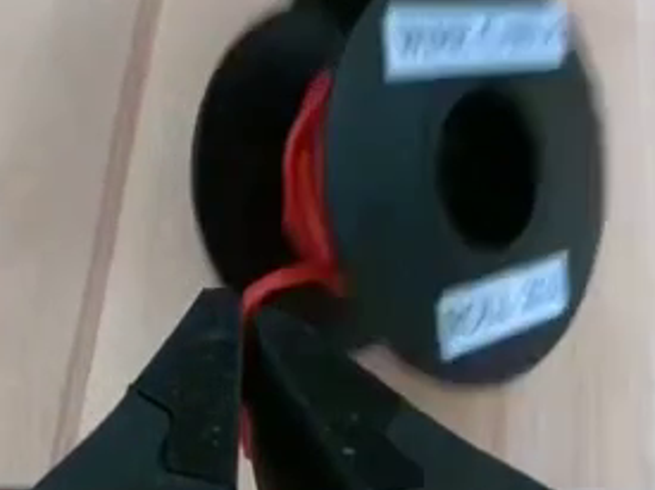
What is the depth value of the spot at pixel x=29, y=181?
=> Around 8.3 inches.
Could you estimate how far the reel at x=468, y=172 is from the camera?
=> Around 5.7 inches.
What distance is there between the spot at pixel x=546, y=22 and the reel at x=468, y=172?
=> Around 1.1 inches.
